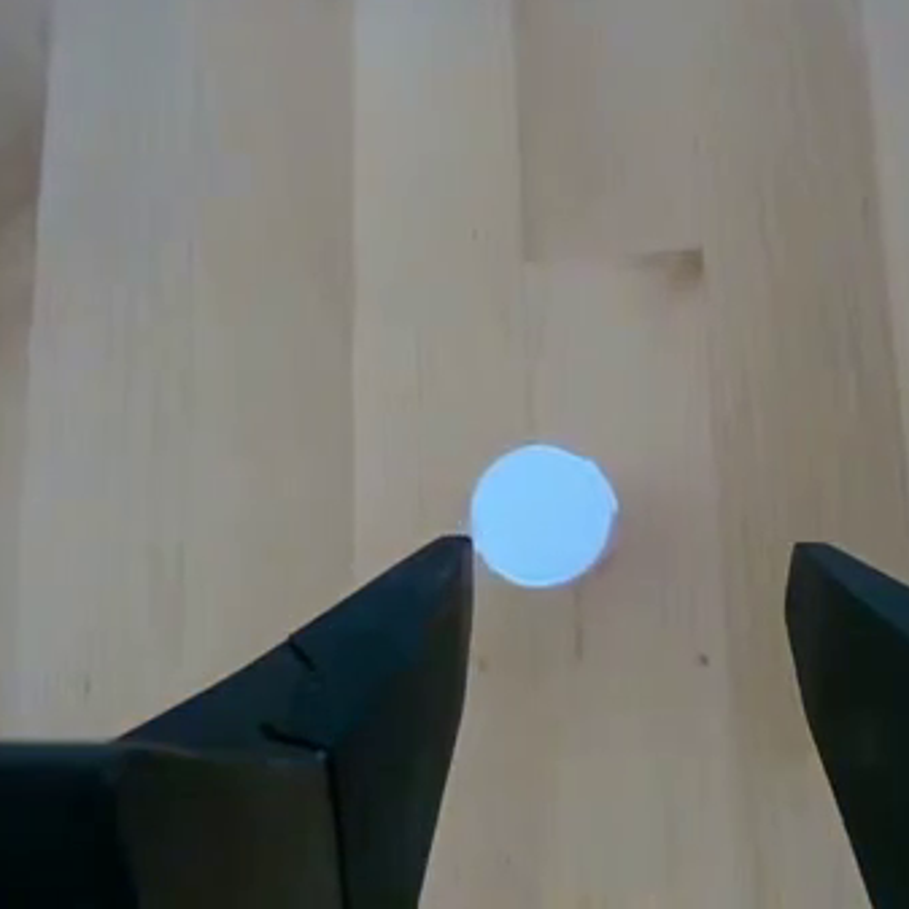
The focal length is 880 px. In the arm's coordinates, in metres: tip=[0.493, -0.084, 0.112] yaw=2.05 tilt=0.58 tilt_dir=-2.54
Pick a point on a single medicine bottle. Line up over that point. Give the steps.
Single medicine bottle: at (546, 516)
Where the gripper would land: (636, 608)
Error right in the picture: about -0.017 m
Error up in the picture: about 0.015 m
Picture right, in the arm's axes = (cos(yaw), sin(yaw)) = (cos(2.05), sin(2.05)) = (-0.461, 0.887)
Picture up, in the arm's axes = (-sin(yaw), cos(yaw)) = (-0.887, -0.461)
Move = error right * picture right + error up * picture up = -0.017 * (-0.461, 0.887) + 0.015 * (-0.887, -0.461) = (-0.005, -0.022) m
Goal = tip + move = (0.493, -0.084) + (-0.005, -0.022) = (0.488, -0.106) m
Length of the move = sqrt((-0.005)^2 + (-0.022)^2) = 0.023 m
Lined up before moving (within 0.02 m)? 0.023 >= 0.02, so no
